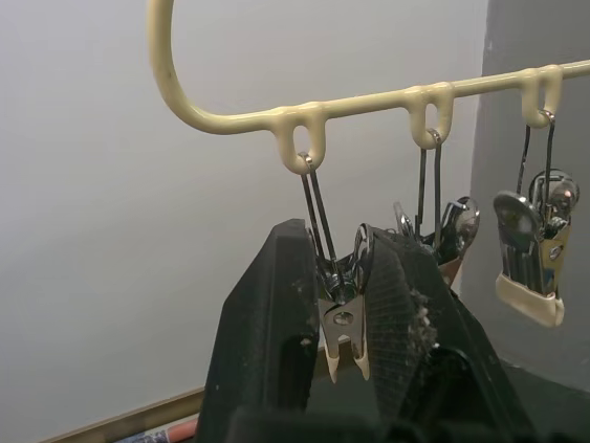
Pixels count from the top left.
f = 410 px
The range from the camera to the surface at (434,316) is 6.7 cm.
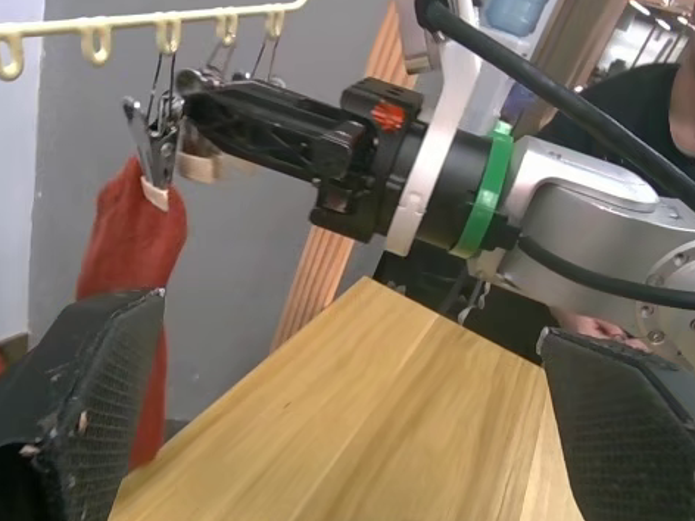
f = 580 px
The range from the camera to the surface at (243,434) is 42.5 cm.
